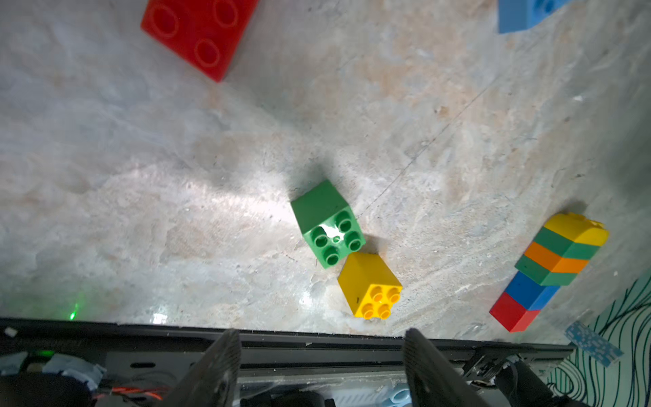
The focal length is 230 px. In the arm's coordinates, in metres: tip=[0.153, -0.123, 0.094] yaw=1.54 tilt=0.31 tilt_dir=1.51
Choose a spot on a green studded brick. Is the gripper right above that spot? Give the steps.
Green studded brick: at (568, 249)
Going straight down, the gripper lands at: (285, 227)
Gap right in the image ≈ 0.301 m
Gap up in the image ≈ -0.067 m
Image right, in the arm's axes = (cos(yaw), sin(yaw)) = (cos(1.54), sin(1.54)) = (0.031, 1.000)
Image up, in the arm's axes = (-sin(yaw), cos(yaw)) = (-1.000, 0.031)
Move = gap right × image right + gap up × image up = 0.301 × (0.031, 1.000) + (-0.067) × (-1.000, 0.031) = (0.076, 0.299) m
Target = tip + move = (0.153, -0.123) + (0.076, 0.299) = (0.229, 0.176) m
Length of the move = √(0.076² + 0.299²) = 0.309 m
Lined up (within 0.02 m)? 0.309 ≥ 0.02, so no
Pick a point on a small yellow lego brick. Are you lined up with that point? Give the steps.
Small yellow lego brick: at (369, 284)
Going straight down, the gripper lands at: (285, 227)
Gap right in the image ≈ 0.052 m
Gap up in the image ≈ -0.034 m
Image right, in the arm's axes = (cos(yaw), sin(yaw)) = (cos(1.54), sin(1.54)) = (0.031, 1.000)
Image up, in the arm's axes = (-sin(yaw), cos(yaw)) = (-1.000, 0.031)
Move = gap right × image right + gap up × image up = 0.052 × (0.031, 1.000) + (-0.034) × (-1.000, 0.031) = (0.036, 0.051) m
Target = tip + move = (0.153, -0.123) + (0.036, 0.051) = (0.189, -0.072) m
Length of the move = √(0.036² + 0.051²) = 0.062 m
Lined up (within 0.02 m)? 0.062 ≥ 0.02, so no
